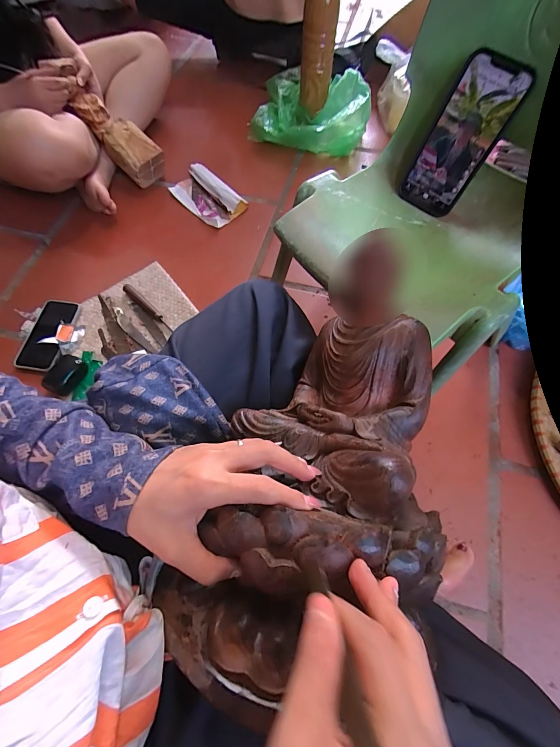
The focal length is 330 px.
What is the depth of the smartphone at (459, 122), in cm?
41.5
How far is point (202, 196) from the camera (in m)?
0.81
